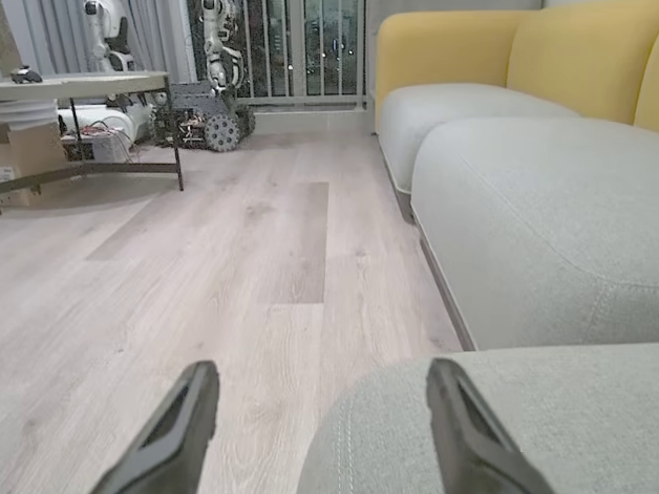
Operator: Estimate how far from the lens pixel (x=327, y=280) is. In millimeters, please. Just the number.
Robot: 1388
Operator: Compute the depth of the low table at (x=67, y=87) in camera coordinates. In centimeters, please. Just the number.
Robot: 195.6
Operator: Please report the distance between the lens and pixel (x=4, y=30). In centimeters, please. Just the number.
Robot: 255.4
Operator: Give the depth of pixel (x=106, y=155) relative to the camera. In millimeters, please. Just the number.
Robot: 2773
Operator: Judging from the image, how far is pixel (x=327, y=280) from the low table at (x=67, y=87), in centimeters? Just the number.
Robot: 129.9
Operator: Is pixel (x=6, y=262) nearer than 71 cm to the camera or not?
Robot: no
